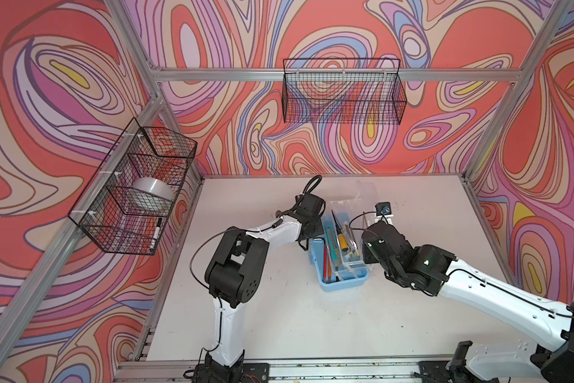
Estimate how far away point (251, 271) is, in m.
0.532
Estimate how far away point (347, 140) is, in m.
1.159
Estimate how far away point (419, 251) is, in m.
0.553
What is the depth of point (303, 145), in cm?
117.1
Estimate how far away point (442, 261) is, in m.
0.521
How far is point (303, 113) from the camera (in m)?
1.055
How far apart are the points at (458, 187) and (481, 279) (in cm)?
82.5
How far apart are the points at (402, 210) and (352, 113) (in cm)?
42.8
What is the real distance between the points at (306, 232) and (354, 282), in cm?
23.0
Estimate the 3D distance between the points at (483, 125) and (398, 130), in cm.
32.7
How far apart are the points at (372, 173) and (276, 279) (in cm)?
64.9
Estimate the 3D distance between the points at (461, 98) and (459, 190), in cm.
38.5
